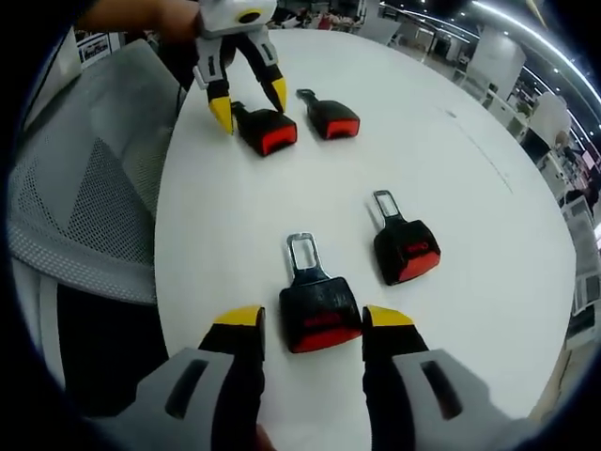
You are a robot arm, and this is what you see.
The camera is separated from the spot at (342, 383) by 11.1 cm.
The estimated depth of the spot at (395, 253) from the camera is 14.3 cm.
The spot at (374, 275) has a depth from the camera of 15.8 cm.
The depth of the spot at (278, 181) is 19.9 cm.
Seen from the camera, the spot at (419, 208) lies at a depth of 20.2 cm.
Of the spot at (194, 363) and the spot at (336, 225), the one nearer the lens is the spot at (194, 363).
